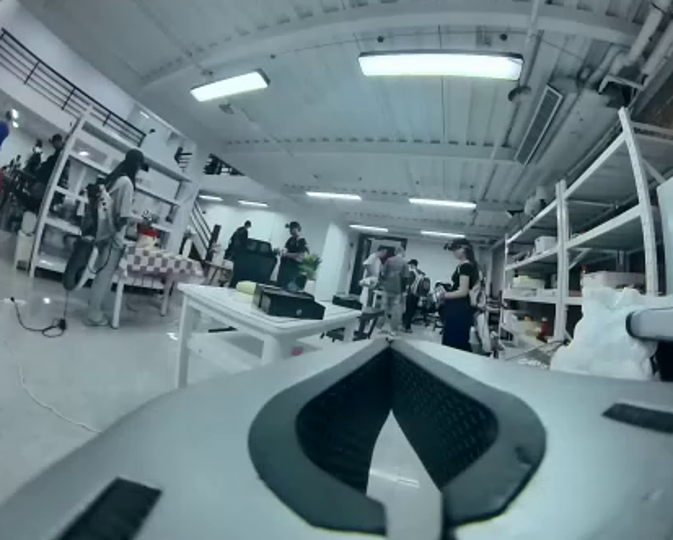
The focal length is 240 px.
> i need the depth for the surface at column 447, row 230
475.6 cm
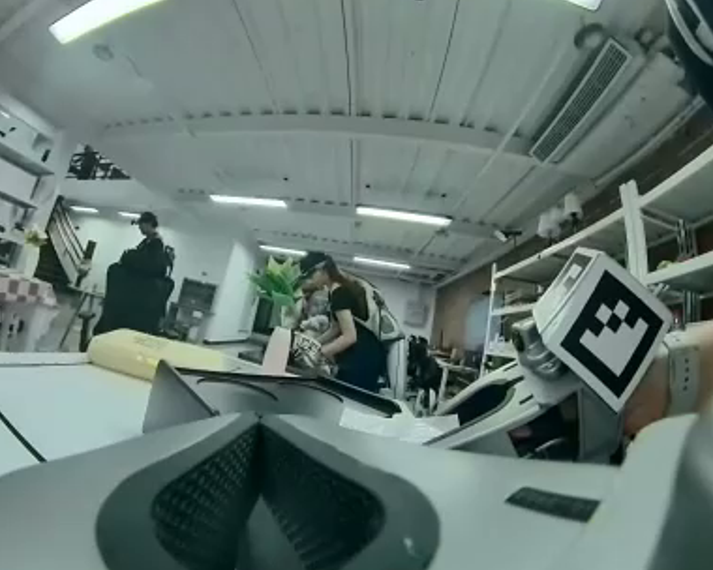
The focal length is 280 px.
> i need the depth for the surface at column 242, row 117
254.3 cm
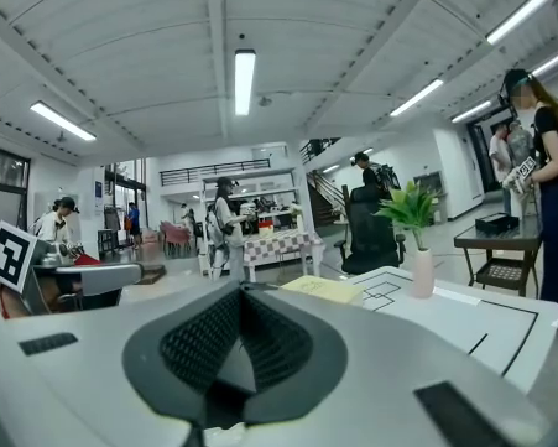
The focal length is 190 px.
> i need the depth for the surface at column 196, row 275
360.0 cm
